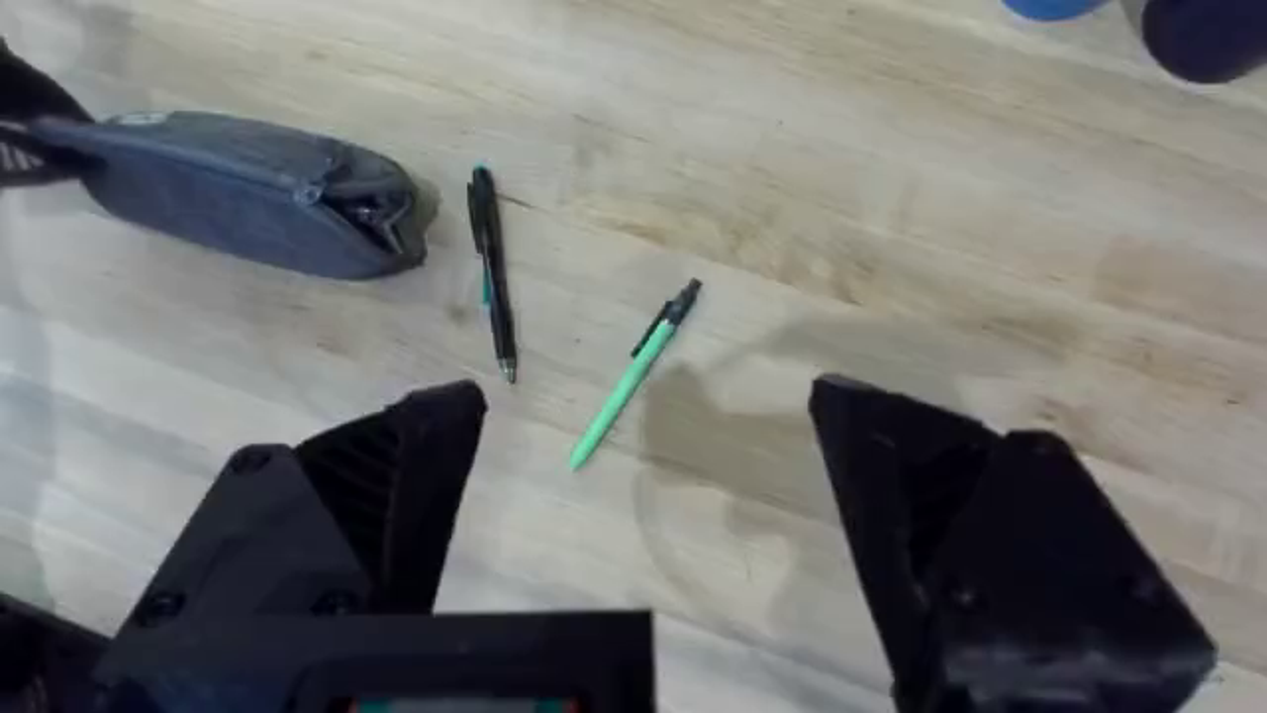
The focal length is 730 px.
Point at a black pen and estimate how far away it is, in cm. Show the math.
Position in the image: (482, 191)
Edge pixels: (477, 167), (508, 381)
Size in pixels = sqrt((508 - 477)**2 + (381 - 167)**2) = 216 px
True size ~ 14.2 cm
Distance from the camera = focal length * true size / size in pixels = 730 * 14.2 / 216 = 48.0 cm
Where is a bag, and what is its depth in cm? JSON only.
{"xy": [274, 195], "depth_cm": 41.4}
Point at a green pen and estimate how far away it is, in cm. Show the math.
Position in the image: (662, 329)
Edge pixels: (570, 467), (695, 280)
Size in pixels = sqrt((695 - 570)**2 + (467 - 280)**2) = 225 px
True size ~ 14.5 cm
Distance from the camera = focal length * true size / size in pixels = 730 * 14.5 / 225 = 47.0 cm
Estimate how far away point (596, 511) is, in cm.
46.9
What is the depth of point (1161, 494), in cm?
42.8
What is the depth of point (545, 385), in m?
0.475
